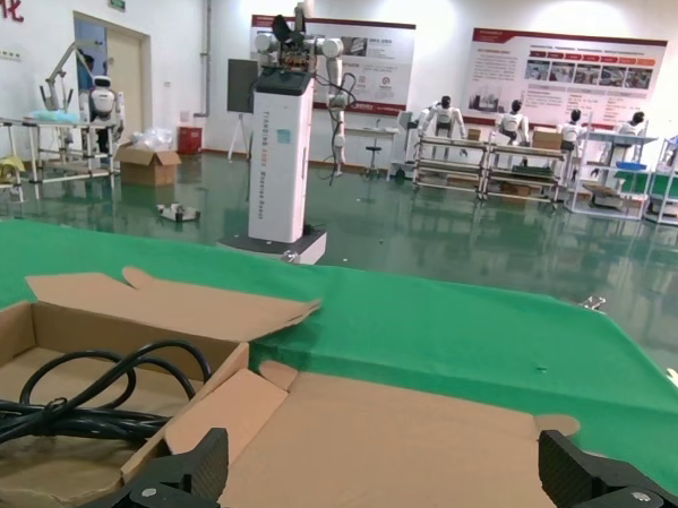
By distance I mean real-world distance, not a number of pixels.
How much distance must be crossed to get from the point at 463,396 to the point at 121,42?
6.828 meters

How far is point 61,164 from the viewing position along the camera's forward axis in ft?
16.067

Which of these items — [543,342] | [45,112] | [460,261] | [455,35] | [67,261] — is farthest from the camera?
[455,35]

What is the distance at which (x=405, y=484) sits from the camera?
0.320 metres

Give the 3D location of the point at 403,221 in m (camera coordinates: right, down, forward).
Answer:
(0.663, -0.336, 4.542)

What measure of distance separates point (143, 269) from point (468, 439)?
1.884ft

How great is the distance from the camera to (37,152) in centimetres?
465.2

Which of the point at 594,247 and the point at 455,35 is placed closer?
the point at 594,247

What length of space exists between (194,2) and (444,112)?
410.6 centimetres

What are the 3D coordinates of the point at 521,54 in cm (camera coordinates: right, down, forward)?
(246.0, -268.9, 589.1)

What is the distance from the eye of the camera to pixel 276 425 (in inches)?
14.60

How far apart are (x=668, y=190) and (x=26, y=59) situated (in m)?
7.327

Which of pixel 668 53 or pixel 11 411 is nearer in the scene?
pixel 11 411

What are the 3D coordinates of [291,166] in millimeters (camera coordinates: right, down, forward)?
(-276, -508, 2601)

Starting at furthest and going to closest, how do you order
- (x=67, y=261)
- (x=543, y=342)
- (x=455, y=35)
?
1. (x=455, y=35)
2. (x=67, y=261)
3. (x=543, y=342)

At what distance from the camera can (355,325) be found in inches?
23.39

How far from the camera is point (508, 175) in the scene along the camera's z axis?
228.42 inches

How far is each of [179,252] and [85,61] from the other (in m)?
5.713

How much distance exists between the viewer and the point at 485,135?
6.100 meters

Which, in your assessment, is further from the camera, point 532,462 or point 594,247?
point 594,247

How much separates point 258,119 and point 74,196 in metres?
2.852

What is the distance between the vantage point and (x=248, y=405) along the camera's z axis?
37.3 centimetres

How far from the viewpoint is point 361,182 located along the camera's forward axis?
6.238 metres
